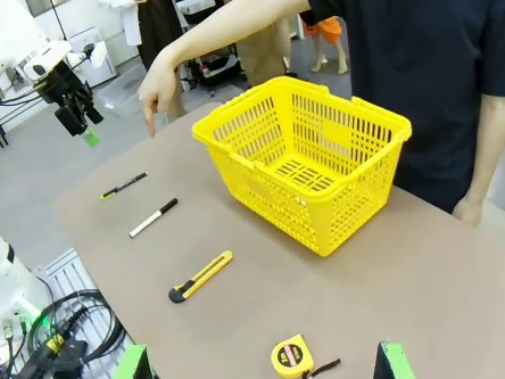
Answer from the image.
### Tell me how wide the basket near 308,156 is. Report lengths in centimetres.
37.1

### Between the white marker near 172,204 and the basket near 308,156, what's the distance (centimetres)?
32.8

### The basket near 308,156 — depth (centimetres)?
92.6

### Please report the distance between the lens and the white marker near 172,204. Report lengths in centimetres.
92.3

